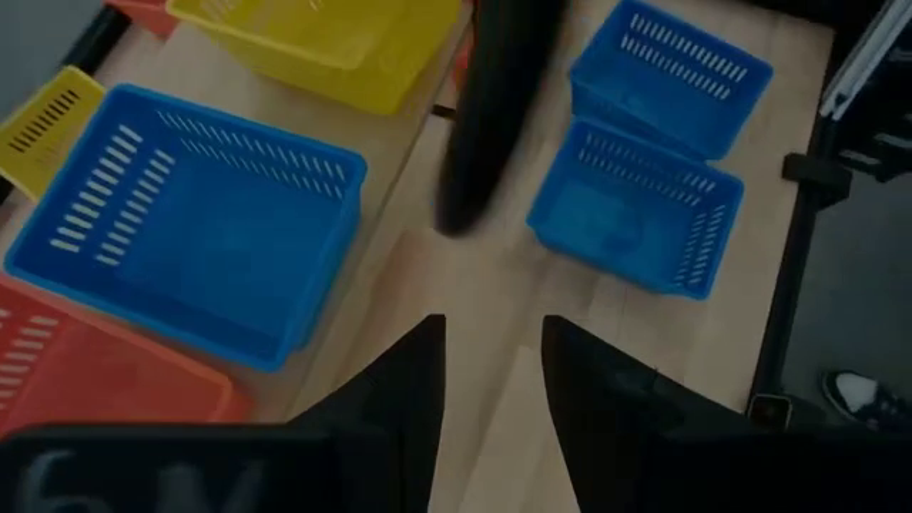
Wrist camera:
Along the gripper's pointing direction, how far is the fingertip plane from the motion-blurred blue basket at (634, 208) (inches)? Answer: 12.9 inches.
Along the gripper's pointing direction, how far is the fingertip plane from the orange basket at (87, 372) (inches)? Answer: 5.3 inches.
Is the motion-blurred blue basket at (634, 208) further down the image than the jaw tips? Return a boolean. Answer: False.
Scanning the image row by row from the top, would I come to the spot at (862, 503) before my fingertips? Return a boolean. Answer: False.
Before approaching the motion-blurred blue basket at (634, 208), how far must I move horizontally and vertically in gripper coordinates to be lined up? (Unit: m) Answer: 0.154 meters to the right, then 0.046 meters down.
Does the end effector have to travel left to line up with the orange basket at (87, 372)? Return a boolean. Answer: True
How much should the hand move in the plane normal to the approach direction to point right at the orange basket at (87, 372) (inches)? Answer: 9.2 inches to the left, then 4.0 inches down.
